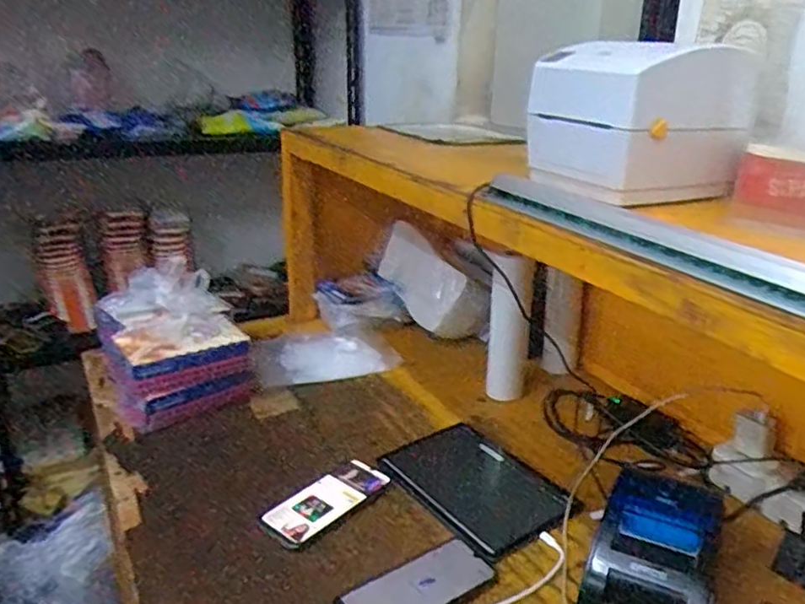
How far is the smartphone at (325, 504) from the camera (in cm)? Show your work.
Edges: (275, 536), (374, 468)
Physical span across the view ≈ 15.4 cm
Span in pixels = √((374 - 275)² + (536 - 468)²) = 120 px
Focal length ≈ 650 px
Distance = focal length × physical span / span in pixels = 650 × 15.4 / 120 = 83.4 cm
